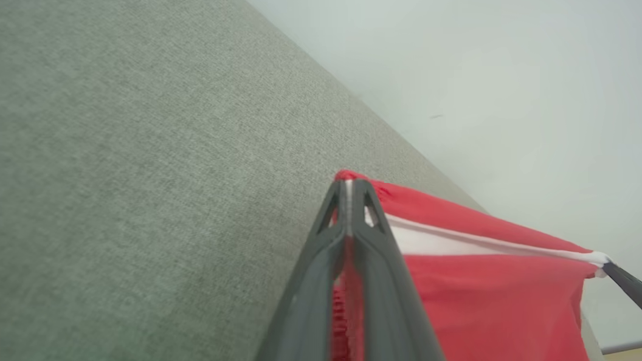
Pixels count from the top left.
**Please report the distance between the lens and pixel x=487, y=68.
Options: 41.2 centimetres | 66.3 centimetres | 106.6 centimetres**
41.2 centimetres

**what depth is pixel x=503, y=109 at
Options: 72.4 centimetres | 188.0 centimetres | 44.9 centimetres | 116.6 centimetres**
44.9 centimetres

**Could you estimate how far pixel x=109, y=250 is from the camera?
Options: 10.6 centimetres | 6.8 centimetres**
10.6 centimetres

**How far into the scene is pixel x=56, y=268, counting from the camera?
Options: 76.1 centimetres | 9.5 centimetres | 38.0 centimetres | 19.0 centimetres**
9.5 centimetres

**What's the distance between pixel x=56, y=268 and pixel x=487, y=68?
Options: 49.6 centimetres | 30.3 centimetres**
49.6 centimetres

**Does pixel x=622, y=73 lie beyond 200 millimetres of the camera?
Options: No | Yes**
Yes

